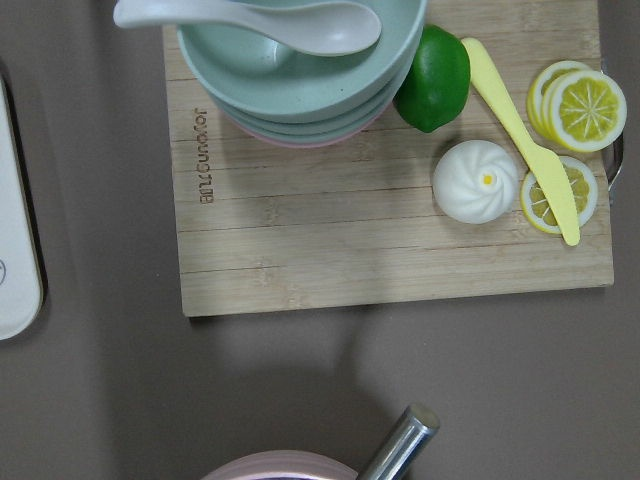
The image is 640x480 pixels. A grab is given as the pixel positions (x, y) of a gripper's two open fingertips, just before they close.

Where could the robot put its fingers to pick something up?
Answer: [[455, 130], [484, 236]]

